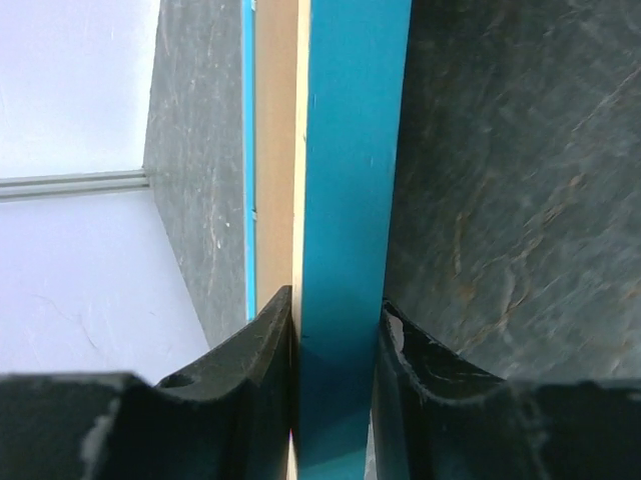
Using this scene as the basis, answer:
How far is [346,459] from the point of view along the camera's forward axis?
11.8 centimetres

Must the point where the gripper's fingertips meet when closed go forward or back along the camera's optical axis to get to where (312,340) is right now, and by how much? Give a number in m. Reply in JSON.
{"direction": "back", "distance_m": 0.043}

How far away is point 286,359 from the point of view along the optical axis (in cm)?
10.1

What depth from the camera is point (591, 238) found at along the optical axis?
183 millimetres

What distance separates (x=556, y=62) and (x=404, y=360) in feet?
0.543

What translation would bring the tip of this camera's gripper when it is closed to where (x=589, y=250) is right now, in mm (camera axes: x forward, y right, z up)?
(35, 114, 15)

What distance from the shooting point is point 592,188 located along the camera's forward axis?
7.05 inches

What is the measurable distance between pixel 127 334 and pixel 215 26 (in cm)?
49.5

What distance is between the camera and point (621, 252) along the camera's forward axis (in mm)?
174

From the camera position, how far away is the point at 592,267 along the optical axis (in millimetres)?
184

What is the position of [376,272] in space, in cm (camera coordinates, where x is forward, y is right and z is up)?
(10.5, 1.4, -0.8)

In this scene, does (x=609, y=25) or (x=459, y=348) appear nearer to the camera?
(x=609, y=25)

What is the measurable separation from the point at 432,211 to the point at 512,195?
0.175 ft

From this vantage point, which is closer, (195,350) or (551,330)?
(551,330)

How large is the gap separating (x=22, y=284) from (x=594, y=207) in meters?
0.789

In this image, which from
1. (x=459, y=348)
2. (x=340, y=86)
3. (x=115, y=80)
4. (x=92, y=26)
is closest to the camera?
(x=340, y=86)

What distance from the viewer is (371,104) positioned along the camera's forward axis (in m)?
0.093

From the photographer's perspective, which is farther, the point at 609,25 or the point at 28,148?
the point at 28,148

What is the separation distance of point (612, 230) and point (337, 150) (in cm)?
14.4

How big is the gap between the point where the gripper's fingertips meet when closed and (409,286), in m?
0.143

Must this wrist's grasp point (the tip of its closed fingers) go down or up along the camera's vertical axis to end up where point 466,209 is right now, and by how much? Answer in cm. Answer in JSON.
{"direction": "up", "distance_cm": 3.6}

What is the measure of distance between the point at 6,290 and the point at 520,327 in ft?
2.467

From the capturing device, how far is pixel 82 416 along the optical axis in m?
0.032

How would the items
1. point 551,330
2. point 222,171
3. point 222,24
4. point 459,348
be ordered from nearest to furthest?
1. point 551,330
2. point 459,348
3. point 222,24
4. point 222,171

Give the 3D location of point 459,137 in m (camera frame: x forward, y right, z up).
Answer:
(0.231, 0.075, 0.055)

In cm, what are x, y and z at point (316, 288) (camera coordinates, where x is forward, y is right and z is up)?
(10.3, -0.1, -1.2)

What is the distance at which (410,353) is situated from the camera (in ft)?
0.284
